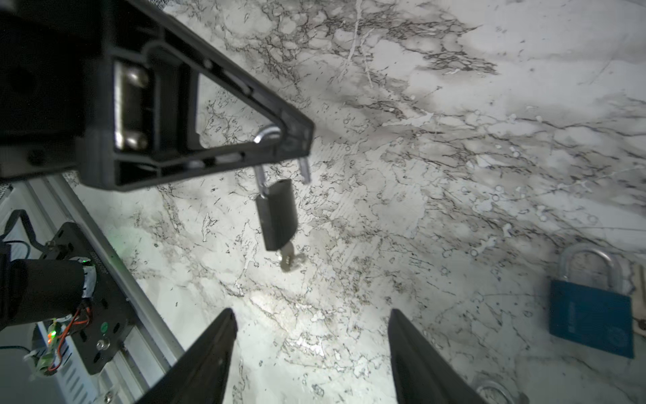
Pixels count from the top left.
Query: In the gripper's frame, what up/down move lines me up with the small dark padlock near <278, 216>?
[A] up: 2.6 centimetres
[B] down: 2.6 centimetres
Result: [A] up: 2.6 centimetres
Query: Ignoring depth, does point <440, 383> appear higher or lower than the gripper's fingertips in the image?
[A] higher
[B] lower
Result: [B] lower
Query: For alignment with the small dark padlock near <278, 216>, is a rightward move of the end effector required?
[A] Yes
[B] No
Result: [B] No
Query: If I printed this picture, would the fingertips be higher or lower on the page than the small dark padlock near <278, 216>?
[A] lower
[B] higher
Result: [A] lower
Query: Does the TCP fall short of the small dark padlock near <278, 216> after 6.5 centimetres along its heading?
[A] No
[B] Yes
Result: [A] No
